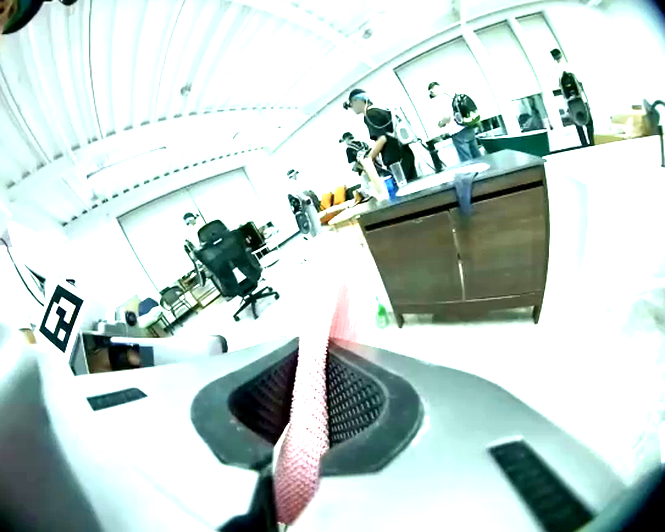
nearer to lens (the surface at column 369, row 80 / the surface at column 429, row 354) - the surface at column 429, row 354
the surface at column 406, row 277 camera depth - 0.91 meters
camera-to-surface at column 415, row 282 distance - 0.90 meters
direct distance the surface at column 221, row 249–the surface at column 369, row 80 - 4.27 meters
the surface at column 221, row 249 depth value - 1.68 meters
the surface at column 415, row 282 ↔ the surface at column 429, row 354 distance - 0.40 meters
